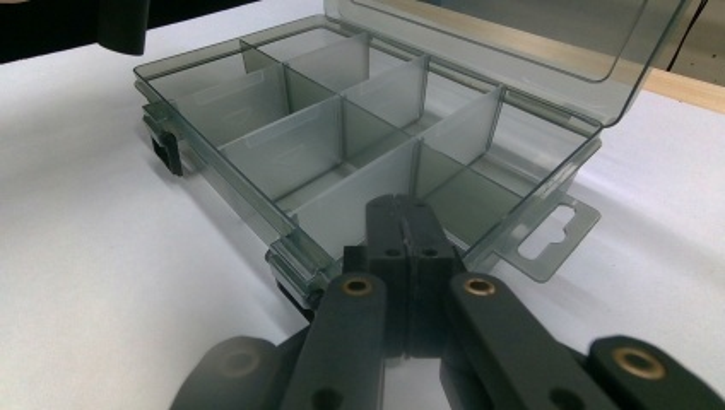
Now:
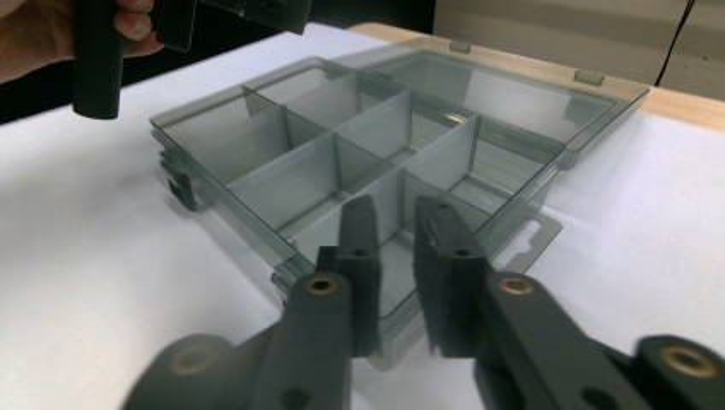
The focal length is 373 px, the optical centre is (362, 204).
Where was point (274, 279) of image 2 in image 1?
[268, 257]
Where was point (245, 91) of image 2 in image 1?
[243, 46]
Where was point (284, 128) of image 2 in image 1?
[285, 89]
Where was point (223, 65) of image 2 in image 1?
[218, 19]
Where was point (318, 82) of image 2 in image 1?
[326, 41]
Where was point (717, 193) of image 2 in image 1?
out of view
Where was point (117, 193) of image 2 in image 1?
[94, 151]
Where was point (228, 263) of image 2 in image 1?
[216, 236]
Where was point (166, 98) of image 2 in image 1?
[155, 50]
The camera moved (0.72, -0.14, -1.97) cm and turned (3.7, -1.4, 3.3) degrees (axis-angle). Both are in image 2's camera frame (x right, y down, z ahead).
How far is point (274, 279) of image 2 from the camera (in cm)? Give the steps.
Match in image 1: (268, 257)
Lens distortion: small
Corrected for the turn = (268, 257) rotated by (-3.7, 1.4, -3.3) degrees = (280, 287)
Disparity in y = 287 − 279 = 8 px, too small to triangulate
Depth by eye ≈ 14.0 cm
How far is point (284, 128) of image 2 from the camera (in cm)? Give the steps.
Match in image 1: (285, 89)
Lens distortion: small
Corrected for the turn = (285, 89) rotated by (-3.7, 1.4, -3.3) degrees = (290, 120)
Disparity in y = 120 − 128 = -8 px, too small to triangulate
Depth by eye ≈ 23.2 cm
